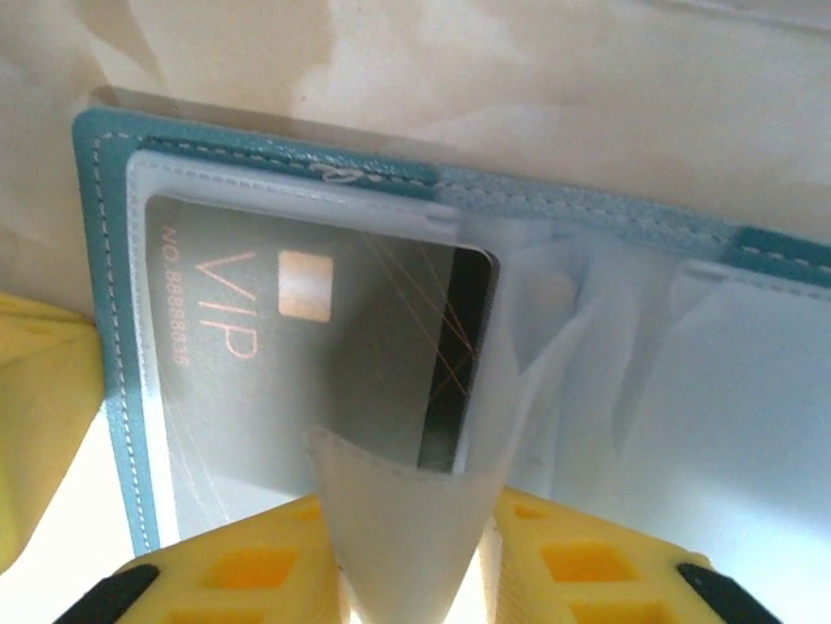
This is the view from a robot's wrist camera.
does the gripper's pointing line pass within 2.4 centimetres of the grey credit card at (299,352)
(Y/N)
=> N
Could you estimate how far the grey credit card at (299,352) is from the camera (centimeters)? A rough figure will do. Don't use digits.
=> eight centimetres
